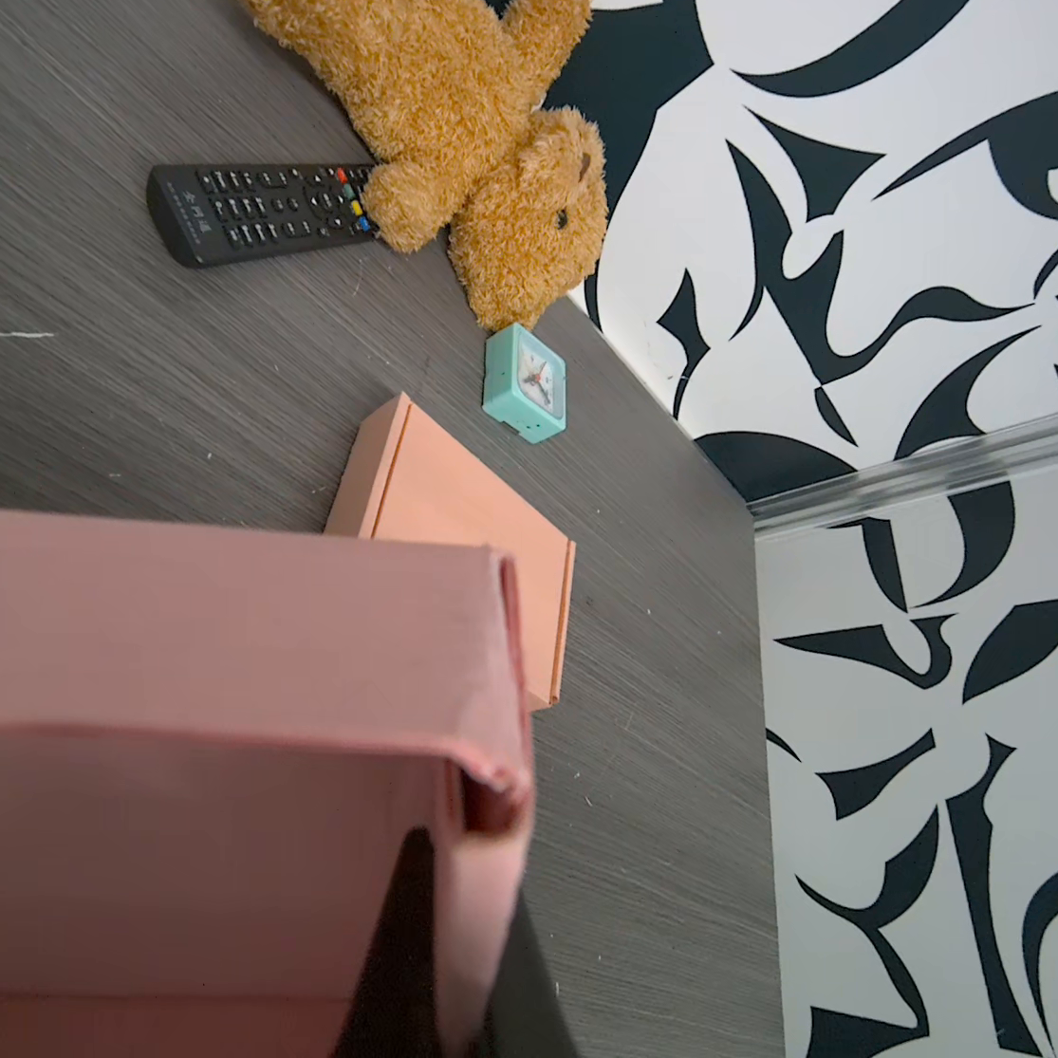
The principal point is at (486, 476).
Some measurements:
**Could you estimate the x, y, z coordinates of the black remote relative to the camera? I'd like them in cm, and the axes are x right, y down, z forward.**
(-10.8, -12.9, 31.2)

